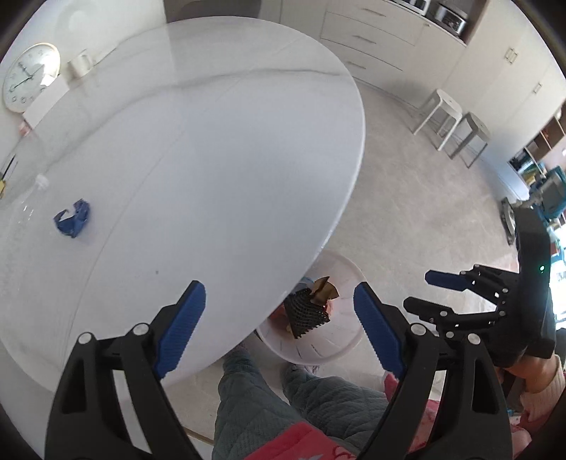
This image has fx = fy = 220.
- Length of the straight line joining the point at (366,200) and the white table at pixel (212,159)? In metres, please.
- 1.054 metres.
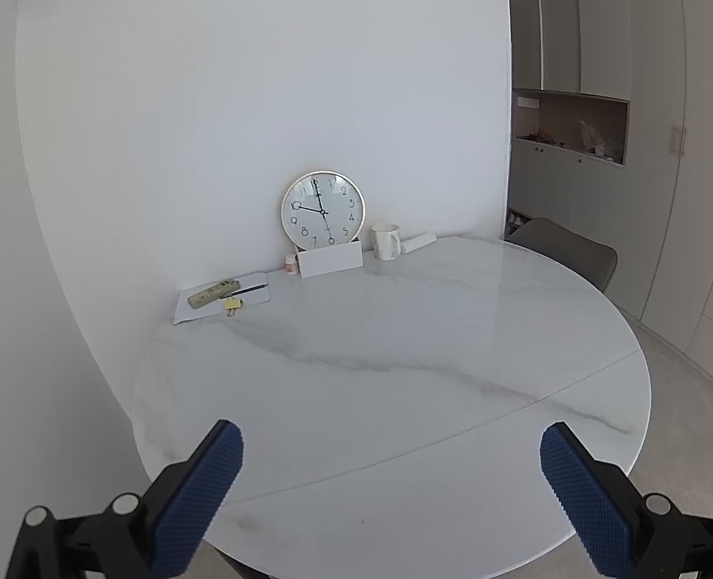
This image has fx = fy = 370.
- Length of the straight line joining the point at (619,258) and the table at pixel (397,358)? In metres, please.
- 2.050 metres.
